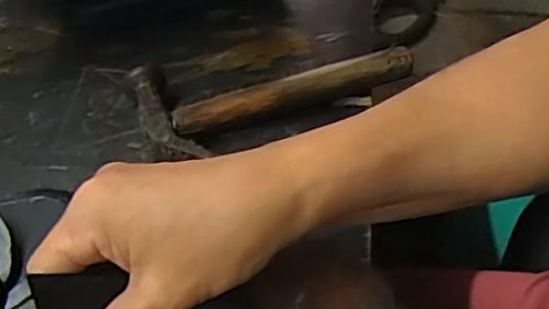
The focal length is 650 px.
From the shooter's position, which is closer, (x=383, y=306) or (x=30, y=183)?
(x=383, y=306)

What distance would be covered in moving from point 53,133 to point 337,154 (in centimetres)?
23.7

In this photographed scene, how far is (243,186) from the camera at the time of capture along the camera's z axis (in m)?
0.263

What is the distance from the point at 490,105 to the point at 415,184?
53 mm

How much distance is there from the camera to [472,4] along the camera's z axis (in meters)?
1.649

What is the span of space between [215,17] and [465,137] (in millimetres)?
280

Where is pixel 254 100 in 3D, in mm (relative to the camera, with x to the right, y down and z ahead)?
(-13, -35, 418)

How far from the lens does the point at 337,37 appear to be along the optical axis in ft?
1.629

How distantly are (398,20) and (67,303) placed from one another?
4.967 ft

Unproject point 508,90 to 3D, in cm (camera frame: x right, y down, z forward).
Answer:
(11.0, -3.0, 30.3)

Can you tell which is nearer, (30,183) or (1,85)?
(30,183)

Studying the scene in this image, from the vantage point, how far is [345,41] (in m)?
0.493

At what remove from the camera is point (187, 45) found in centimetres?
49.5

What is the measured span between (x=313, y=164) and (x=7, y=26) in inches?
14.19

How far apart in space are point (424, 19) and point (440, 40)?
0.071 metres

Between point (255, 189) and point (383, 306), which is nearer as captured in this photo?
point (255, 189)

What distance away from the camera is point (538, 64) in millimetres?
309

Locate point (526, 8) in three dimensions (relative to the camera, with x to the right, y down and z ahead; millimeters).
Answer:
(650, -376, 1656)

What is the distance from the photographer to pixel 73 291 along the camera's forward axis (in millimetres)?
281

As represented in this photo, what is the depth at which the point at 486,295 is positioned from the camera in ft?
1.545

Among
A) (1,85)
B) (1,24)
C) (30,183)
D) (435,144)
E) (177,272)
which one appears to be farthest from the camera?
(1,24)

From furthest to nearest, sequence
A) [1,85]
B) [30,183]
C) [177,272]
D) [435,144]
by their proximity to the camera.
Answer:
[1,85]
[30,183]
[435,144]
[177,272]

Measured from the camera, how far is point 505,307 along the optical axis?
44.9 cm
